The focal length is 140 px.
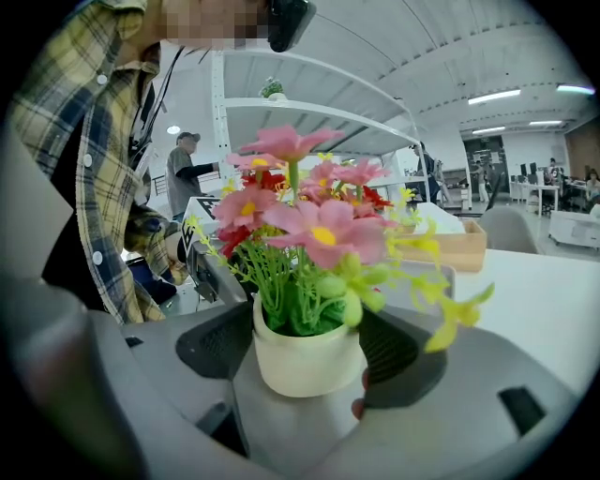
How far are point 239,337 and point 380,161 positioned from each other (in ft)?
7.519

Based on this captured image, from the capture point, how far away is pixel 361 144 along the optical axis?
47.18 inches

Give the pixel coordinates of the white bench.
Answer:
(535,290)

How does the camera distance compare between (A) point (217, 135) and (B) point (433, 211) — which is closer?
(B) point (433, 211)

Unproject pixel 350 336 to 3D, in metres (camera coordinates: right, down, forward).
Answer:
(0.030, 0.063, 0.076)

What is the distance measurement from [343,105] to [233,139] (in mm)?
1146

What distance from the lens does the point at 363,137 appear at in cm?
100.6

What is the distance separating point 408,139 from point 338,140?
76.3 centimetres

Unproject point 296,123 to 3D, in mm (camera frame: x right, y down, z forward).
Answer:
(-33, -642, 686)

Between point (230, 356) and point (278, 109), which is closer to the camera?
point (230, 356)

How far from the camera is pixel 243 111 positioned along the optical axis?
1.531ft

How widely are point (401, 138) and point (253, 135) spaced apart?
1.317 m

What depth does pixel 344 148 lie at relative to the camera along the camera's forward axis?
1.275 m

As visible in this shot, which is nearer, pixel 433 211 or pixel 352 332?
pixel 352 332

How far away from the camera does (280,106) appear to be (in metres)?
0.496

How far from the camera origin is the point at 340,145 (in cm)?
117.7

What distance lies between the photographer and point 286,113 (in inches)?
22.55

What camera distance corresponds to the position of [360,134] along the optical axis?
3.098ft
